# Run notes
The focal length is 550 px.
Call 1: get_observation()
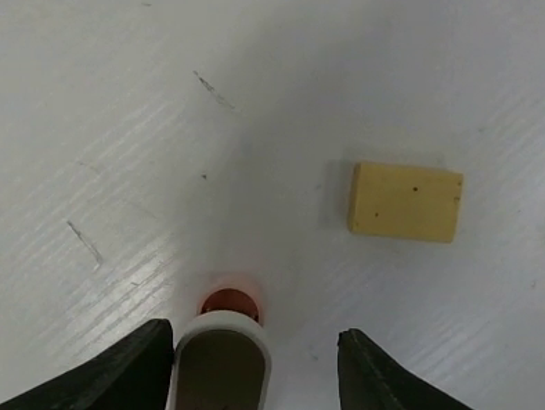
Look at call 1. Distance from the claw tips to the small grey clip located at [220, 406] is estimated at 2.3 centimetres.
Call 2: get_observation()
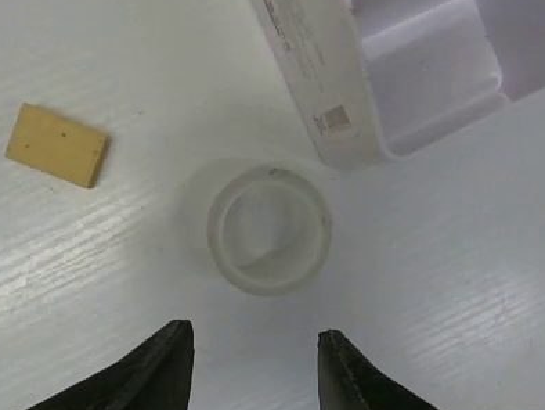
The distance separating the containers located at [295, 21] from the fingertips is 10.6 centimetres.
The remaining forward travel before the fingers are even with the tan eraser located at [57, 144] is 8.5 centimetres.
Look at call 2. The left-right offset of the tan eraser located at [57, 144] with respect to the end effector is 7.6 centimetres left.
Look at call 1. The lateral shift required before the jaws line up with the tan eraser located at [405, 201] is 4.6 centimetres right.
